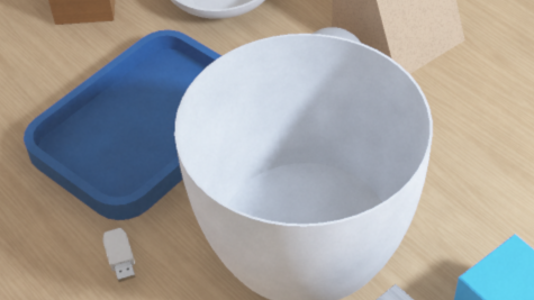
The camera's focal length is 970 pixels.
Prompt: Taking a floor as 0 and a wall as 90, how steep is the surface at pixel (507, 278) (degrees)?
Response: about 0 degrees

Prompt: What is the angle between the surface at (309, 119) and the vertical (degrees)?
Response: about 12 degrees

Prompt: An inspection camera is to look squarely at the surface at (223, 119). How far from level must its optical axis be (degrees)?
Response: about 7 degrees

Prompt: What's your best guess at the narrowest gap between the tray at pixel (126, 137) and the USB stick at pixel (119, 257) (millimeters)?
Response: about 13 mm

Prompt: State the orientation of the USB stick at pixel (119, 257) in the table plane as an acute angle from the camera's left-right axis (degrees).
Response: about 71 degrees

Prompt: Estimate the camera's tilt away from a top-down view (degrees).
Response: about 40 degrees

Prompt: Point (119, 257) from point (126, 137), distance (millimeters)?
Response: about 118 mm

